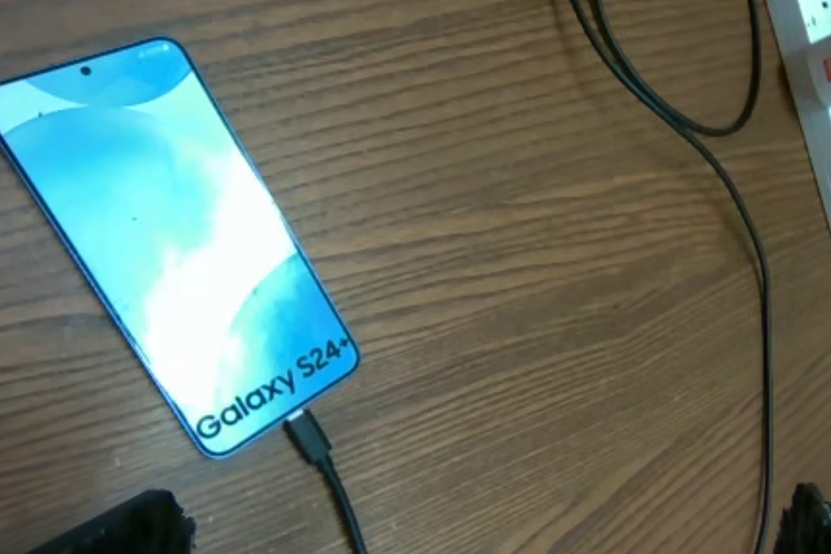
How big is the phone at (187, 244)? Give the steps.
Real size ~ 15.6 cm
Edge pixels: (70, 63), (294, 409)
Size in the image = sqrt((294 - 70)**2 + (409 - 63)**2) = 412 px
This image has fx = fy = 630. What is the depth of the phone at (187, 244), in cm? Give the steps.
Depth = focal length * real size / size in the image = 630 * 15.6 / 412 = 23.9 cm
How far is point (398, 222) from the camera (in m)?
0.30
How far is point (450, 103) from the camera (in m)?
0.33
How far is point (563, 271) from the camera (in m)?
0.35
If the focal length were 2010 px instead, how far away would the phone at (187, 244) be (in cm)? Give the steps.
Depth = focal length * real size / size in the image = 2010 * 15.6 / 412 = 76.1 cm
